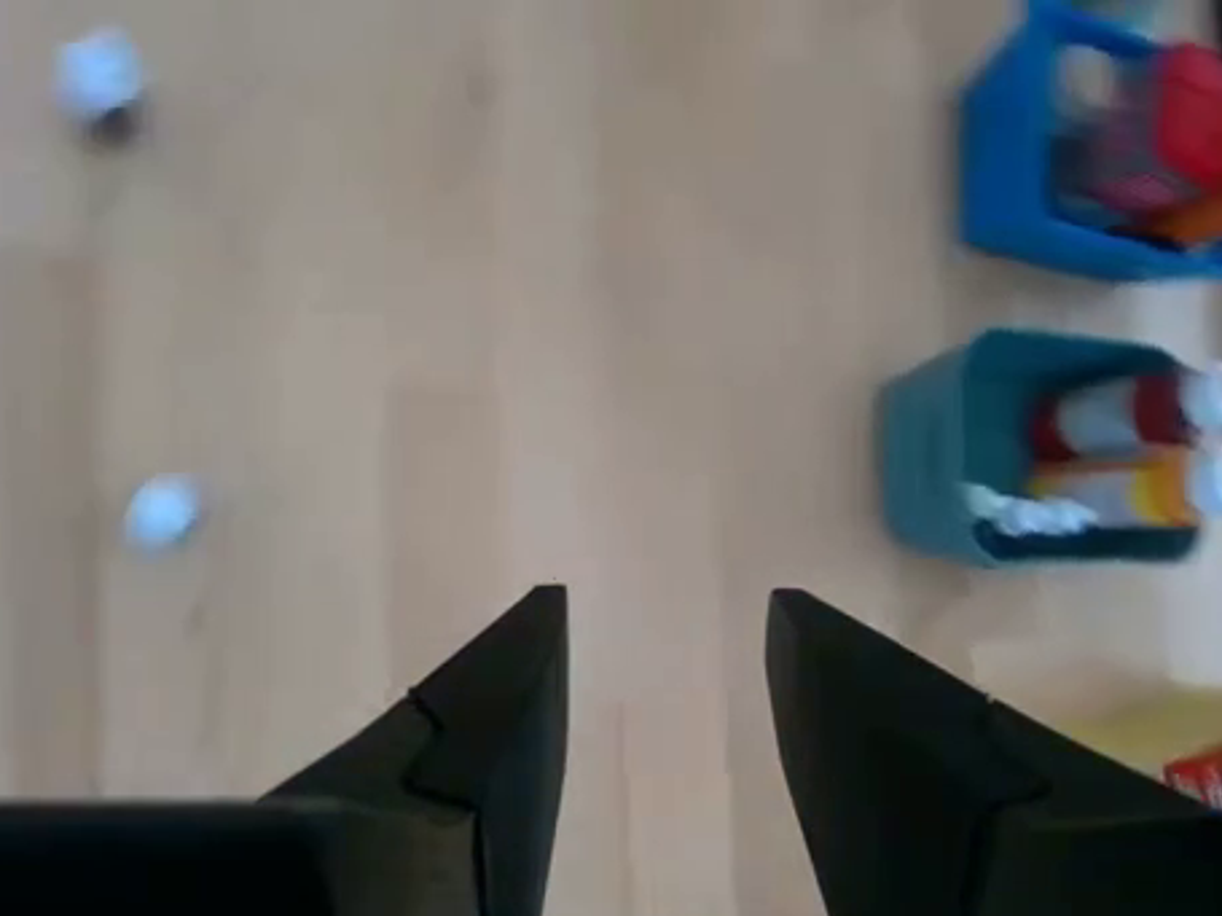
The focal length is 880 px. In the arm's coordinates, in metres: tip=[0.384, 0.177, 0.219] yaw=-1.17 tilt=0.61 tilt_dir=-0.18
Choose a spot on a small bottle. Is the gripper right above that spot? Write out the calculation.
Small bottle: pixel (1115, 417)
Where the gripper would land: (402, 608)
Offset right in the picture ≈ 0.318 m
Offset up in the picture ≈ 0.088 m
Picture right, in the arm's axes = (cos(yaw), sin(yaw)) = (cos(-1.17), sin(-1.17)) = (0.390, -0.921)
Picture up, in the arm's axes = (-sin(yaw), cos(yaw)) = (0.921, 0.390)
Move = offset right × picture right + offset up × picture up = 0.318 × (0.390, -0.921) + 0.088 × (0.921, 0.390) = (0.205, -0.259) m
Goal = tip + move = (0.384, 0.177) + (0.205, -0.259) = (0.589, -0.082) m
Length of the move = √(0.205² + (-0.259)²) = 0.330 m
Lined up (within 0.02 m)? 0.330 ≥ 0.02, so no
